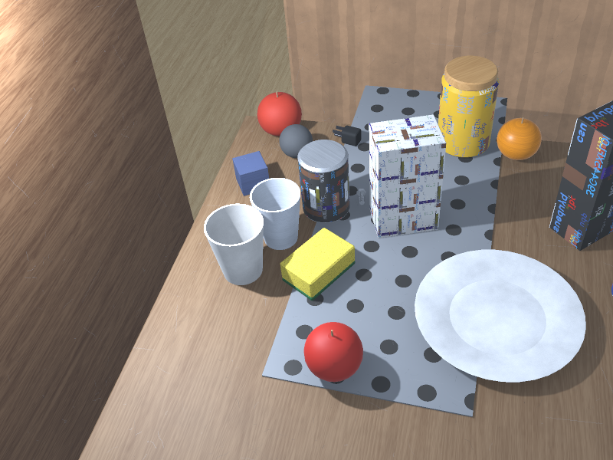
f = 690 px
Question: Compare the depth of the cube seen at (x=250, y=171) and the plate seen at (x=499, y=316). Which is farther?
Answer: The cube sits farther back.

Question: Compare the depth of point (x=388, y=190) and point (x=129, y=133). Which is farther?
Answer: Point (x=129, y=133) sits farther back.

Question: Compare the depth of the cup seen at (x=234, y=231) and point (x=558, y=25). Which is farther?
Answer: Point (x=558, y=25) sits farther back.

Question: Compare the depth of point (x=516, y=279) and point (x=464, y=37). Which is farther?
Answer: Point (x=464, y=37) sits farther back.

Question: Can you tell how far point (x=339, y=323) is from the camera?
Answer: About 846 millimeters.

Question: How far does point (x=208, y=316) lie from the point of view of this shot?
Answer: Approximately 949 millimeters.

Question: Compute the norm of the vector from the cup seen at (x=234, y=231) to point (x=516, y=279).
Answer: ~400 millimeters

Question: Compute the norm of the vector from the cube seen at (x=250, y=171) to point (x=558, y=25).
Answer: About 724 millimeters apart.

